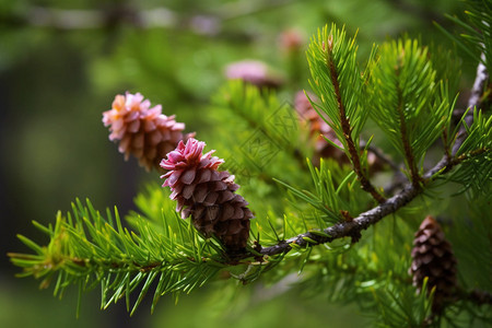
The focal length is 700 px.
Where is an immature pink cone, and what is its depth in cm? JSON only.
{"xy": [207, 194], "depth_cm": 29.8}
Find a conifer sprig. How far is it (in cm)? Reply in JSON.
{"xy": [341, 93], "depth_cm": 29.5}
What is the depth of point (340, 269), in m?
0.377
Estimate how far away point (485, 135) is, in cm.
29.1
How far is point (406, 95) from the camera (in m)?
0.295
